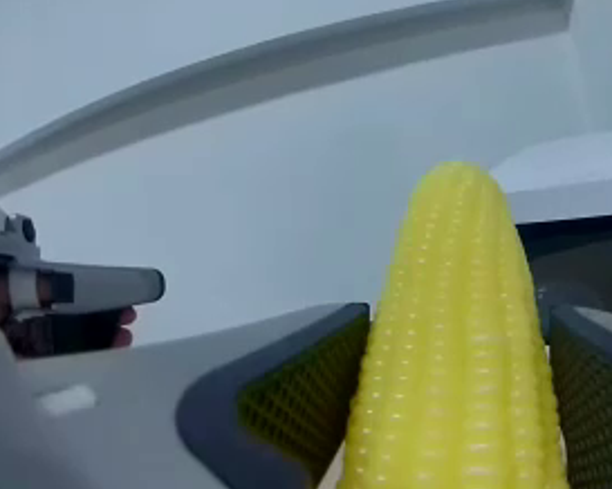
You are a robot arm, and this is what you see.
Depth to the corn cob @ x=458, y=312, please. About 8.7 cm
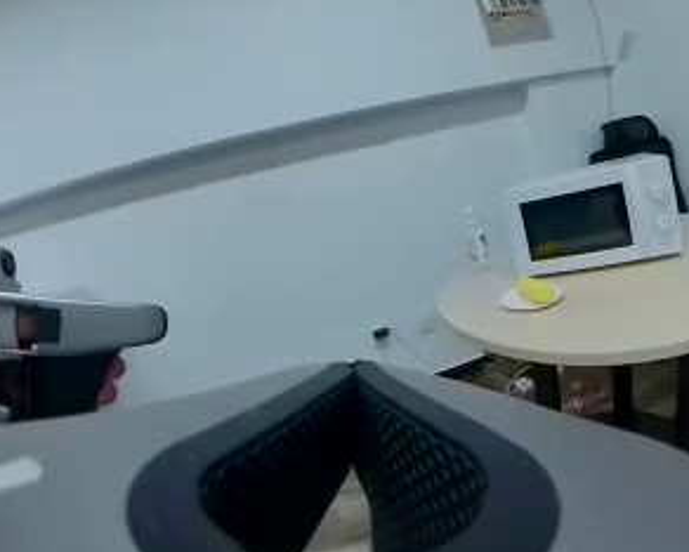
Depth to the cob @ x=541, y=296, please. About 75.5 cm
